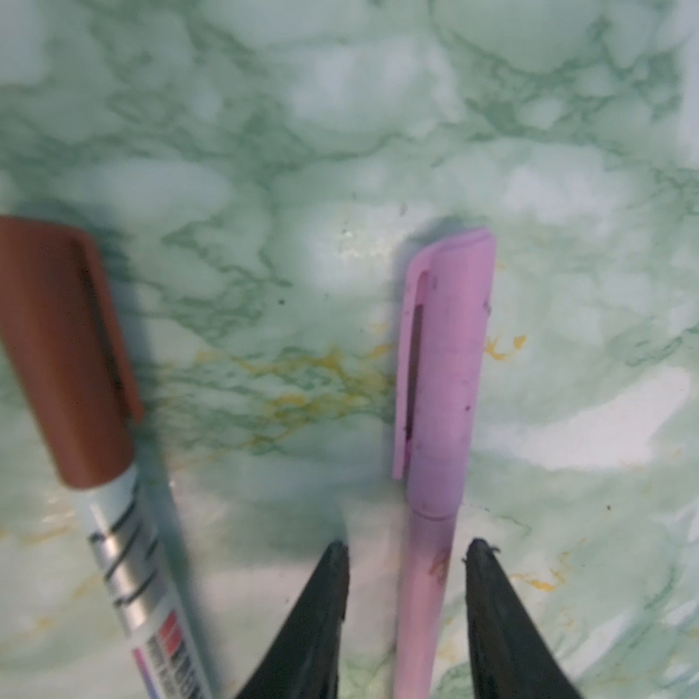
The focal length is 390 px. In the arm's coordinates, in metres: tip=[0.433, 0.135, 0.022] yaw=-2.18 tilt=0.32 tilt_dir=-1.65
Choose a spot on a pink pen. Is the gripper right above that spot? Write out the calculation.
Pink pen: at (425, 606)
Spot straight below the gripper: (393, 540)
Error right in the picture ~ -0.001 m
Error up in the picture ~ 0.012 m (measured parallel to the ground, though from here the point appears below the landing spot)
Picture right, in the arm's axes = (cos(yaw), sin(yaw)) = (cos(-2.18), sin(-2.18)) = (-0.572, -0.820)
Picture up, in the arm's axes = (-sin(yaw), cos(yaw)) = (0.820, -0.572)
Move = error right * picture right + error up * picture up = -0.001 * (-0.572, -0.820) + 0.012 * (0.820, -0.572) = (0.010, -0.006) m
Goal = tip + move = (0.433, 0.135) + (0.010, -0.006) = (0.443, 0.129) m
Length of the move = sqrt(0.010**2 + (-0.006)**2) = 0.012 m
Lined up (within 0.02 m)? 0.012 < 0.02, so yes
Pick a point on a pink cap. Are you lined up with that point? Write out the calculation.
Pink cap: at (447, 363)
Spot straight below the gripper: (393, 540)
Error right in the picture ~ 0.008 m
Error up in the picture ~ 0.050 m
Picture right, in the arm's axes = (cos(yaw), sin(yaw)) = (cos(-2.18), sin(-2.18)) = (-0.572, -0.820)
Picture up, in the arm's axes = (-sin(yaw), cos(yaw)) = (0.820, -0.572)
Move = error right * picture right + error up * picture up = 0.008 * (-0.572, -0.820) + 0.050 * (0.820, -0.572) = (0.036, -0.035) m
Goal = tip + move = (0.433, 0.135) + (0.036, -0.035) = (0.469, 0.100) m
Length of the move = sqrt(0.036**2 + (-0.035)**2) = 0.050 m
Lined up (within 0.02 m)? 0.050 >= 0.02, so no
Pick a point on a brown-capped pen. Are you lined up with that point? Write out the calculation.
Brown-capped pen: at (56, 344)
Spot straight below the gripper: (393, 540)
Error right in the picture ~ -0.055 m
Error up in the picture ~ 0.059 m
Picture right, in the arm's axes = (cos(yaw), sin(yaw)) = (cos(-2.18), sin(-2.18)) = (-0.572, -0.820)
Picture up, in the arm's axes = (-sin(yaw), cos(yaw)) = (0.820, -0.572)
Move = error right * picture right + error up * picture up = -0.055 * (-0.572, -0.820) + 0.059 * (0.820, -0.572) = (0.080, 0.011) m
Goal = tip + move = (0.433, 0.135) + (0.080, 0.011) = (0.513, 0.146) m
Length of the move = sqrt(0.080**2 + 0.011**2) = 0.081 m
Lined up (within 0.02 m)? 0.081 >= 0.02, so no
